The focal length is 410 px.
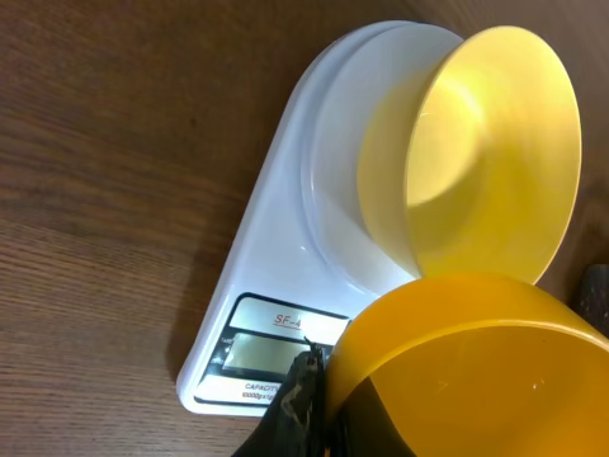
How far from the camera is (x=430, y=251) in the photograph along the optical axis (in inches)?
8.34

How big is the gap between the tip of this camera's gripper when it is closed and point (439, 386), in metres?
0.034

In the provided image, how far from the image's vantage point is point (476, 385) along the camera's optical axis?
0.107m

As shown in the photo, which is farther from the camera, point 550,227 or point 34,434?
point 550,227

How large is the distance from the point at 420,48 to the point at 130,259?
0.535 ft

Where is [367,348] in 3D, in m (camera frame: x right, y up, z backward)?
(0.012, -0.024, -0.080)

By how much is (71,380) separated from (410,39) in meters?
0.211

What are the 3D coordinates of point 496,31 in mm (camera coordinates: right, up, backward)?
(73, 75, -149)

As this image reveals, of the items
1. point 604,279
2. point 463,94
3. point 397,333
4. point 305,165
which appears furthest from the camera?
point 604,279

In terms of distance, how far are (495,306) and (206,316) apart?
0.454ft

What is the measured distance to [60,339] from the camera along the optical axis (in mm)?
172

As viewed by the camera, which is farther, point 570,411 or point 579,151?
point 579,151

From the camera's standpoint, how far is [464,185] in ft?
0.718

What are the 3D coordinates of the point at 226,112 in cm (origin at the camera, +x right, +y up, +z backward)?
(-3.5, 5.3, -19.2)

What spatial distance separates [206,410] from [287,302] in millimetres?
62

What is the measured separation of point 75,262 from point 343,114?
126 millimetres

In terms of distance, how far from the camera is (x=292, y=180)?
0.611 feet

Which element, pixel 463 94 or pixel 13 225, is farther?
pixel 463 94

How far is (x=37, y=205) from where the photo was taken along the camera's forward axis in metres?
0.162

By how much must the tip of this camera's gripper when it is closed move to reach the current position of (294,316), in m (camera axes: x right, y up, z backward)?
(-0.011, -0.009, -0.107)

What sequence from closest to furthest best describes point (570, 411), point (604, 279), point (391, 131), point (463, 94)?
point (570, 411) → point (391, 131) → point (463, 94) → point (604, 279)

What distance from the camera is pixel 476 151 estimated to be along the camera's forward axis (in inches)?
8.54

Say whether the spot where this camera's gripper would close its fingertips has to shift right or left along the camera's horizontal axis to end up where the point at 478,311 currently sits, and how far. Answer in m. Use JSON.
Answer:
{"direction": "right", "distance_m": 0.028}

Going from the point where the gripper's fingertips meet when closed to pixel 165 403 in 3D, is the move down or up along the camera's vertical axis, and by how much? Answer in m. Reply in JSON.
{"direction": "down", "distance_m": 0.048}

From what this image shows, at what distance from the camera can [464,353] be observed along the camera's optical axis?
0.105 m

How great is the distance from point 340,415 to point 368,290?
14.4 cm

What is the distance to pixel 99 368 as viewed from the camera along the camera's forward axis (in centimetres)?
18.2
